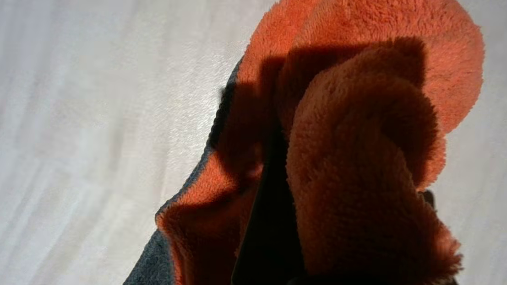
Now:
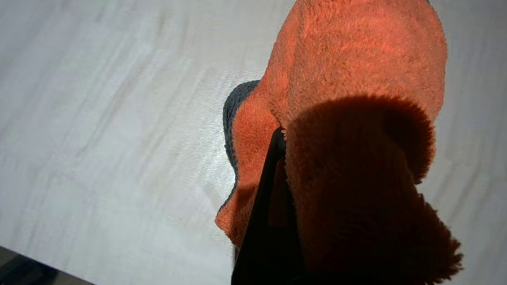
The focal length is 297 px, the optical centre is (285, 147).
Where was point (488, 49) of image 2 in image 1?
out of view
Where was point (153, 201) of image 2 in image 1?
out of view
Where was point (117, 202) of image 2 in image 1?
out of view
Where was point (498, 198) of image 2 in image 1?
out of view
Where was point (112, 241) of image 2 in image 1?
out of view
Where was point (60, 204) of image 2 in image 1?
out of view
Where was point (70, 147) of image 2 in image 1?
out of view
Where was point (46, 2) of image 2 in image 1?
out of view
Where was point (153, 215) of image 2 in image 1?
out of view
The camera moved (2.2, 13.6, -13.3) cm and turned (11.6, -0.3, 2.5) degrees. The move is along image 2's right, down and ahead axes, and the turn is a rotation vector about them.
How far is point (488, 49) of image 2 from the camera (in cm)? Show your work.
Match in image 1: out of view, so can't triangulate
Estimated depth ~ 26.2 cm
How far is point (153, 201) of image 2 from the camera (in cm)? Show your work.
Match in image 1: out of view, so can't triangulate
Estimated depth ~ 24.8 cm
